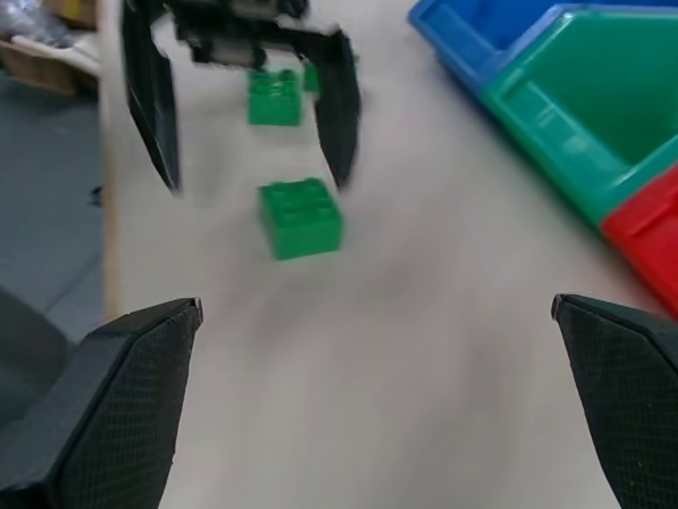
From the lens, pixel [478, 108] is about 349mm away.
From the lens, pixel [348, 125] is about 234mm away.
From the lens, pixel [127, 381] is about 70mm away.
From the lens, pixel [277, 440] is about 171mm away.
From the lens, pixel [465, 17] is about 396mm away.
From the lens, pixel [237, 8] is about 214mm away.
